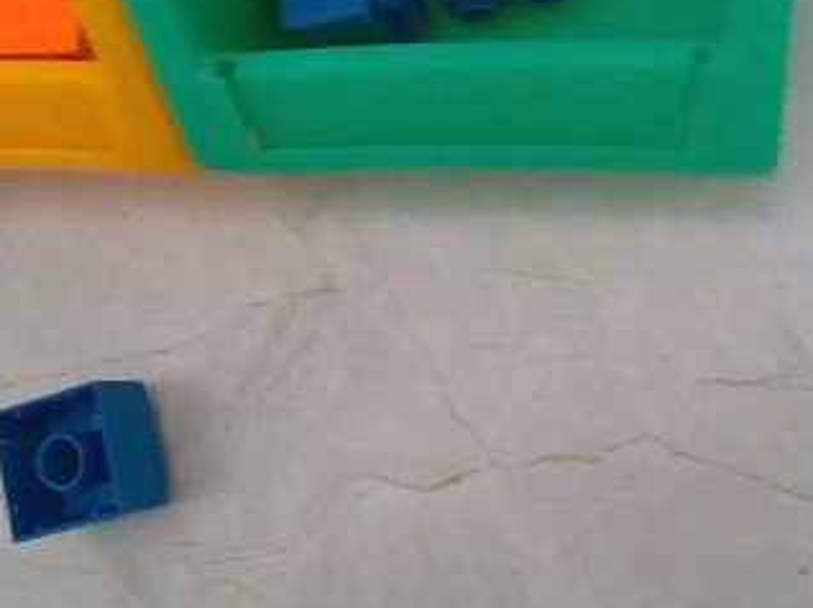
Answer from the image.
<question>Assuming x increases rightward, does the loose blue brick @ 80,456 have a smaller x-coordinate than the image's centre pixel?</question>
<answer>Yes</answer>
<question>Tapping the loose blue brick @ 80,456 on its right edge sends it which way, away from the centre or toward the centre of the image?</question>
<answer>Away from the centre</answer>
